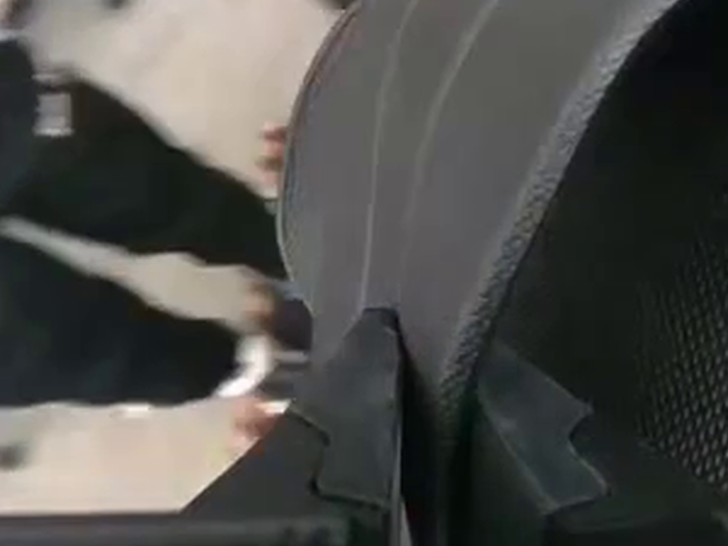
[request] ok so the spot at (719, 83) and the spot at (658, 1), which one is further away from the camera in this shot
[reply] the spot at (719, 83)
